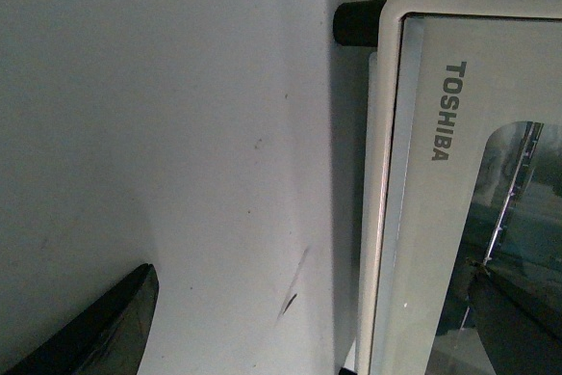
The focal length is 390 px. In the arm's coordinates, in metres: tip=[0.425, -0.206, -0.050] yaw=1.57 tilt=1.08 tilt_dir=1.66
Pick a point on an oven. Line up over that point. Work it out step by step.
Oven: pixel (442, 191)
Spot straight below the gripper: (199, 233)
Error right in the picture ~ 0.084 m
Error up in the picture ~ -0.005 m, after correcting for the viewing angle (in raw pixels, the point is above the landing spot)
Picture right, in the arm's axes = (cos(yaw), sin(yaw)) = (cos(1.57), sin(1.57)) = (0.001, 1.000)
Picture up, in the arm's axes = (-sin(yaw), cos(yaw)) = (-1.000, 0.001)
Move = error right * picture right + error up * picture up = 0.084 * (0.001, 1.000) + (-0.005) * (-1.000, 0.001) = (0.005, 0.084) m
New position = tip + move = (0.425, -0.206) + (0.005, 0.084) = (0.430, -0.122) m
Distance to move = sqrt(0.005**2 + 0.084**2) = 0.084 m
Lined up before the move (within 0.02 m)? 0.084 >= 0.02, so no
